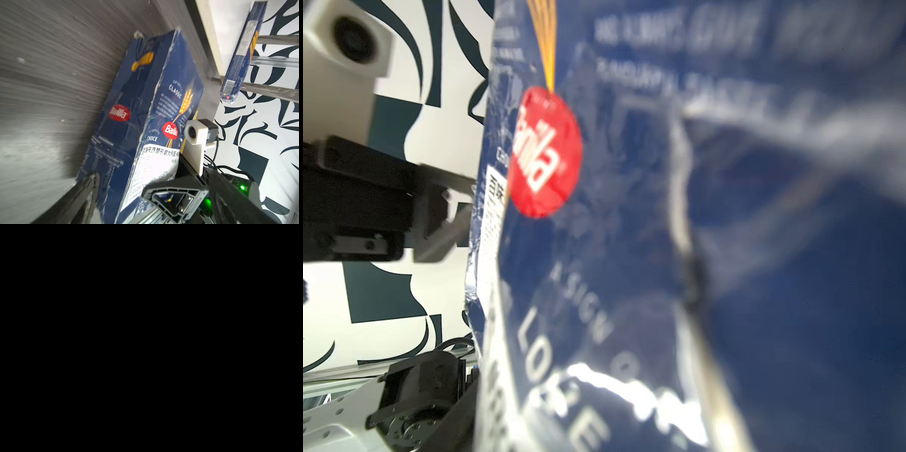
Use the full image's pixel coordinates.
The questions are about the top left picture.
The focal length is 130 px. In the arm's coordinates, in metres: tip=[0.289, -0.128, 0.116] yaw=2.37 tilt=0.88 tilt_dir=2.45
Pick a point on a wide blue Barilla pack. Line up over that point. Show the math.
Wide blue Barilla pack: at (143, 116)
Where the gripper would land: (93, 134)
Gap right in the image ≈ 0.031 m
Gap up in the image ≈ 0.026 m
Image right, in the arm's axes = (cos(yaw), sin(yaw)) = (cos(2.37), sin(2.37)) = (-0.717, 0.697)
Image up, in the arm's axes = (-sin(yaw), cos(yaw)) = (-0.697, -0.717)
Move = gap right * image right + gap up * image up = 0.031 * (-0.717, 0.697) + 0.026 * (-0.697, -0.717) = (-0.040, 0.003) m
Goal = tip + move = (0.289, -0.128) + (-0.040, 0.003) = (0.249, -0.125) m
Distance to move = sqrt((-0.040)^2 + 0.003^2) = 0.040 m
Already lined up (within 0.02 m)? 0.040 >= 0.02, so no
